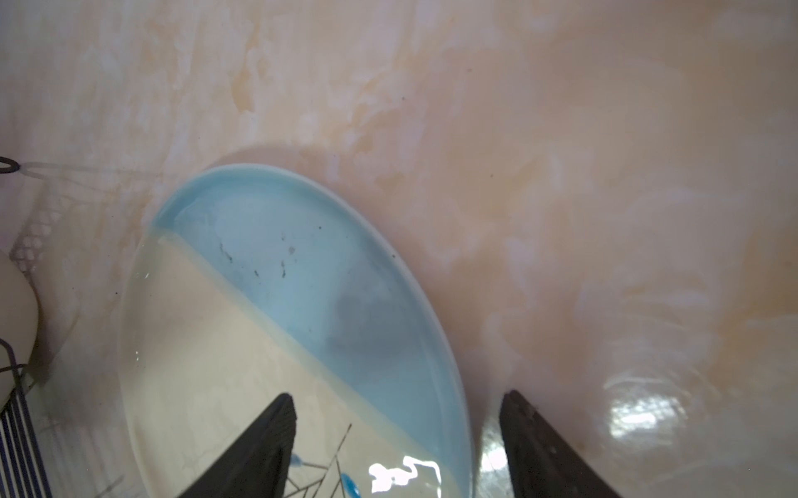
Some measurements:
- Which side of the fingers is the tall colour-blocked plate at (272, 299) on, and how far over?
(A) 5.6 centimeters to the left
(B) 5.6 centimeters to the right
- (A) 5.6 centimeters to the left
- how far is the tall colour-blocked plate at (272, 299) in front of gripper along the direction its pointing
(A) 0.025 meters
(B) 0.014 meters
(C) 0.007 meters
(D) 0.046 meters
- (D) 0.046 meters
